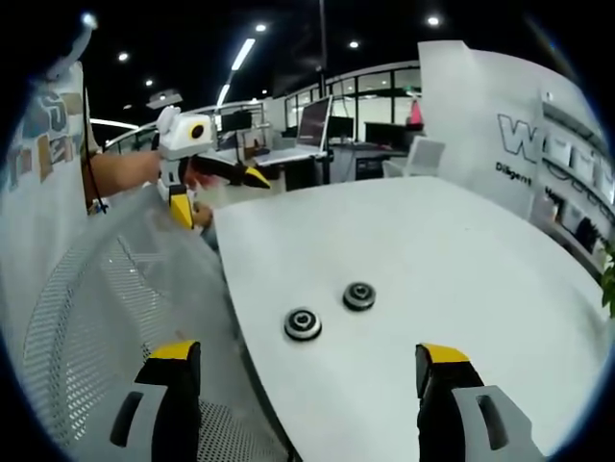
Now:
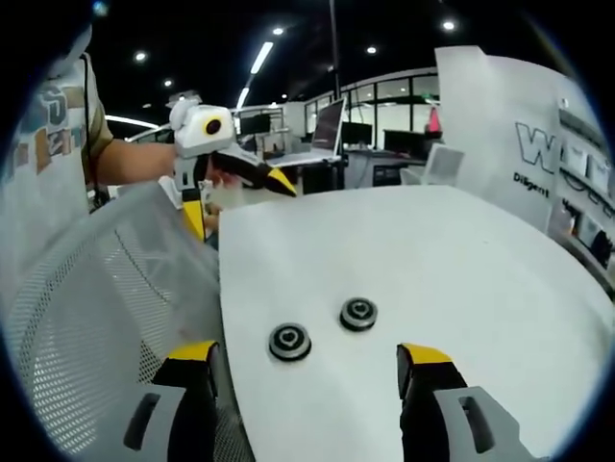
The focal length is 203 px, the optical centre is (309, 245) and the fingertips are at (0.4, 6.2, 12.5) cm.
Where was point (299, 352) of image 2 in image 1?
[312, 332]
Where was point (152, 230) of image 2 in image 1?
[145, 233]
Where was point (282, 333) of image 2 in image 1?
[297, 316]
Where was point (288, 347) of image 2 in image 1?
[302, 329]
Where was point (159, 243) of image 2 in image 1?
[151, 245]
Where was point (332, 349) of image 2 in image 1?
[338, 329]
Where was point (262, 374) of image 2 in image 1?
[281, 355]
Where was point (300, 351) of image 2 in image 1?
[313, 332]
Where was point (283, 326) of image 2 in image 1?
[297, 310]
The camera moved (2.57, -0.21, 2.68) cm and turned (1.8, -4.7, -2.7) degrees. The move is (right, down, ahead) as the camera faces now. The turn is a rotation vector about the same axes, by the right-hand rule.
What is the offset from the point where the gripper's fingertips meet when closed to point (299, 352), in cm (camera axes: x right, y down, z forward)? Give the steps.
Same point in image 1: (312, 332)
Lens distortion: small
Corrected for the turn = (312, 332) rotated by (-1.8, 4.7, 2.7) degrees = (325, 340)
Parallax in x = 325 - 299 = 26 px
Pixels from centre = 325 - 309 = 16 px
Depth = (focal length * move right - pixels from centre * move ahead) / parallax = (203 * 2.57 - 16 * 2.68) / 26 = (521.71 - 42.88) / 26 = 478.83 / 26 = 18.4 cm
Right of the camera ≈ -1.0 cm
Down from the camera ≈ 10.7 cm
Offset = (right, down, depth) - fingertips = (-1.0, 10.7, 18.4) - (0.4, 6.2, 12.5) = (-1.4, 4.5, 5.9) cm
Between the fingers? no
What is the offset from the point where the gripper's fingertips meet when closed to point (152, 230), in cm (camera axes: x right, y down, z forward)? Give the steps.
Same point in image 1: (145, 233)
Lens distortion: too large to triangulate
Depth by eye ≈ 22.5 cm
Right of the camera ≈ -22.3 cm
Down from the camera ≈ -2.1 cm
Offset = (right, down, depth) - fingertips = (-22.3, -2.1, 22.5) - (0.4, 6.2, 12.5) = (-22.7, -8.3, 10.0) cm
Between the fingers? no
